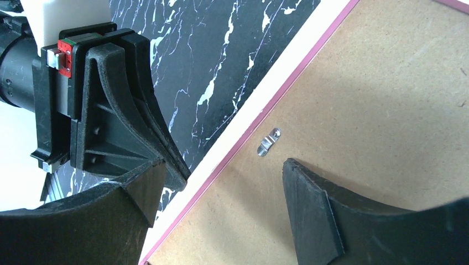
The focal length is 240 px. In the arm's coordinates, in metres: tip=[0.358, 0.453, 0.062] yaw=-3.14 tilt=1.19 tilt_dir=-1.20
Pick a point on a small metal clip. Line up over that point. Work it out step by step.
Small metal clip: at (271, 139)
Spot straight below the gripper: (252, 164)
Error right in the image ≈ 0.017 m
Error up in the image ≈ 0.016 m
Image right, in the arm's axes = (cos(yaw), sin(yaw)) = (cos(-3.14), sin(-3.14)) = (-1.000, -0.002)
Image up, in the arm's axes = (-sin(yaw), cos(yaw)) = (0.002, -1.000)
Move = error right × image right + error up × image up = 0.017 × (-1.000, -0.002) + 0.016 × (0.002, -1.000) = (-0.017, -0.016) m
Target = tip + move = (0.358, 0.453) + (-0.017, -0.016) = (0.341, 0.437) m
Distance to move = √((-0.017)² + (-0.016)²) = 0.023 m
Already lined up (within 0.02 m)? 0.023 ≥ 0.02, so no
